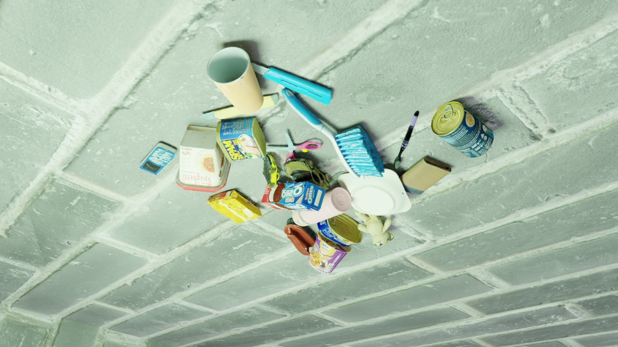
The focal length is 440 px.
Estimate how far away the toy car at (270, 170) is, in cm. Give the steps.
Edge pixels: (265, 155), (275, 186)
True size ≈ 7.8 cm
Size in pixels = √((275 − 265)² + (186 − 155)²) = 33 px
Distance = focal length × true size / size in pixels = 440 × 7.8 / 33 = 104.0 cm
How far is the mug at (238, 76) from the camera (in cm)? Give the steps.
Edge pixels: (218, 51), (260, 109)
True size ≈ 13.2 cm
Size in pixels = √((260 − 218)² + (109 − 51)²) = 72 px
Distance = focal length × true size / size in pixels = 440 × 13.2 / 72 = 80.7 cm
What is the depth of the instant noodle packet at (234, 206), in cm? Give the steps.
Edge pixels: (207, 200), (261, 216)
True size ≈ 15.7 cm
Size in pixels = √((261 − 207)² + (216 − 200)²) = 56 px
Distance = focal length × true size / size in pixels = 440 × 15.7 / 56 = 123.4 cm
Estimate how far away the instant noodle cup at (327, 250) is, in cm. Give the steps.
Edge pixels: (316, 234), (350, 250)
True size ≈ 11.1 cm
Size in pixels = √((350 − 316)² + (250 − 234)²) = 38 px
Distance = focal length × true size / size in pixels = 440 × 11.1 / 38 = 128.5 cm
